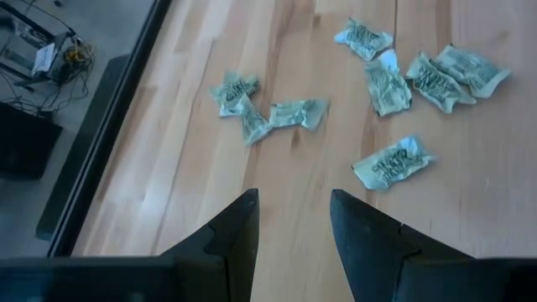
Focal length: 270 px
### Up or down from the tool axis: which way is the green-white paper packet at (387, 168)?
For pointing at the green-white paper packet at (387, 168), the required vertical shift in the gripper's frame is down.

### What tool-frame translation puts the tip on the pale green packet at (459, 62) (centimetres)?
The fingertips need to go 13.8 centimetres to the right, 5.0 centimetres up and 12.7 centimetres forward.

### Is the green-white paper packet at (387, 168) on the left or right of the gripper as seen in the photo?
Going by the photo, right.

